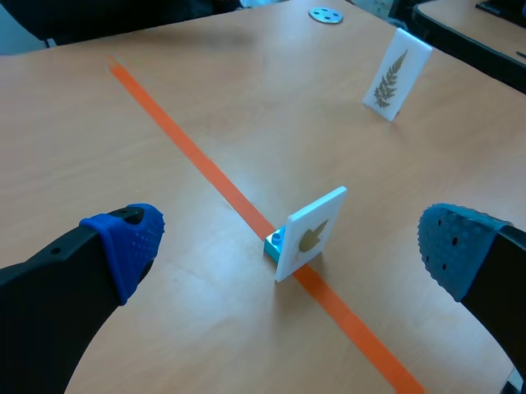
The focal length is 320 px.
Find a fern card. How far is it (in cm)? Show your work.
Pixel: (408, 53)
Edge pixels: (378, 112), (415, 38)
Size in the image = √((415 - 378)² + (112 - 38)²) = 83 px
Real size ≈ 10.8 cm
Distance from the camera = focal length · real size / size in the image = 320 · 10.8 / 83 = 41.6 cm
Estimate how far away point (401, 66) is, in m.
0.437
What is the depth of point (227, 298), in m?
0.287
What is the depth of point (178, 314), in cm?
27.3
